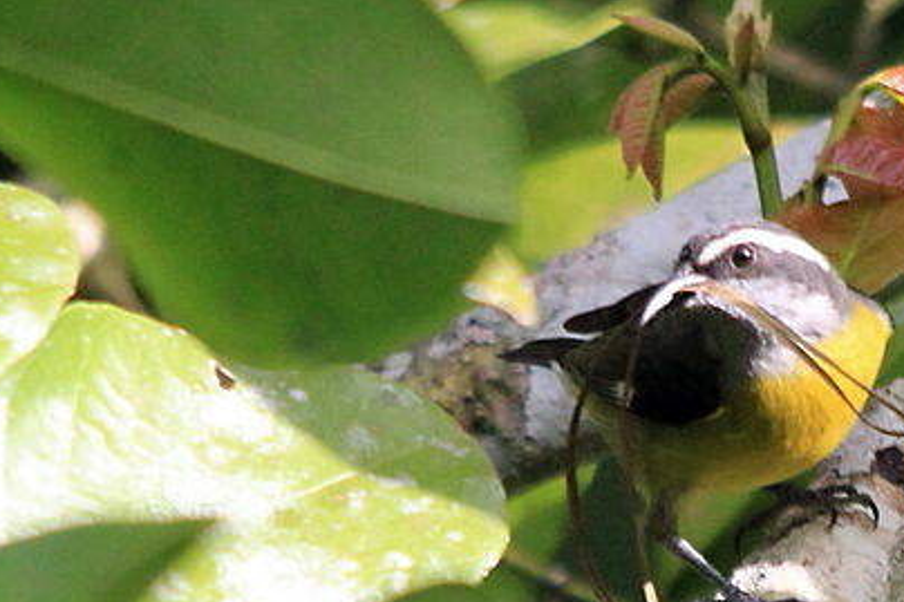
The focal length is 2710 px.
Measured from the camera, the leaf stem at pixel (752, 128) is 20 inches away.
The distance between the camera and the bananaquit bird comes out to 24 inches.
